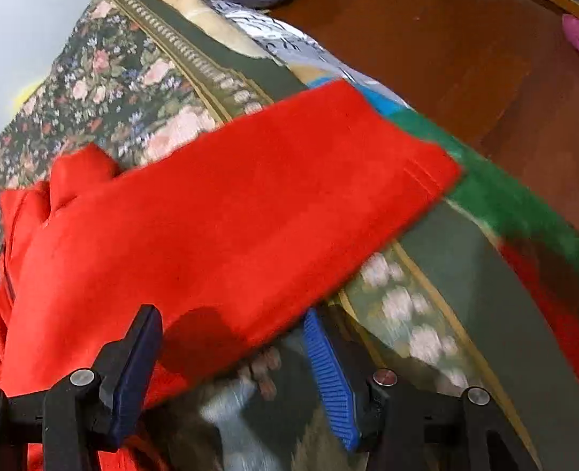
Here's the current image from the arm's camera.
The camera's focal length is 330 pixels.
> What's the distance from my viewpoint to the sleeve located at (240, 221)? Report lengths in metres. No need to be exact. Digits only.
0.14
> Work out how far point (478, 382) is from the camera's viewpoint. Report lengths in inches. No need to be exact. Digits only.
3
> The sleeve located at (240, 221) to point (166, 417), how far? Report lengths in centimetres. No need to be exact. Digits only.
9
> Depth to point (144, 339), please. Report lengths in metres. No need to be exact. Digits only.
0.09
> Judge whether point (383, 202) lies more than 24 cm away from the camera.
No.
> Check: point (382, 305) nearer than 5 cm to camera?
No.
